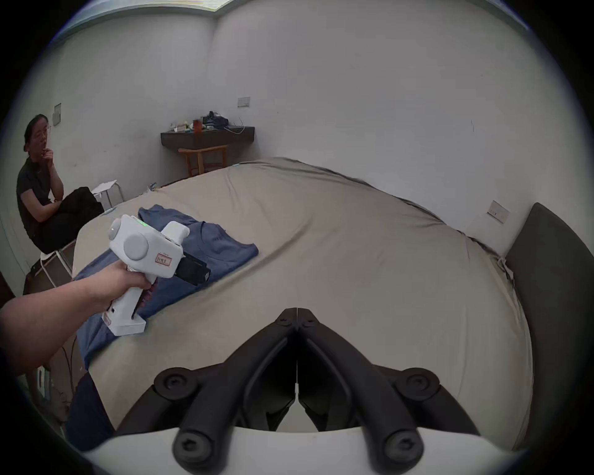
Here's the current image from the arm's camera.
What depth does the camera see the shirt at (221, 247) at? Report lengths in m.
0.441 m
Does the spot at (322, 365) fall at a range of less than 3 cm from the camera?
no
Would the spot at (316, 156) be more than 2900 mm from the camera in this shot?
no
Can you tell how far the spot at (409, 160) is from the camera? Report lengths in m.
0.866 m
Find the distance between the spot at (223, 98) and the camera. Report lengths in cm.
137.2 cm
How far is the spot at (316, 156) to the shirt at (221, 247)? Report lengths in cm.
105.0 cm
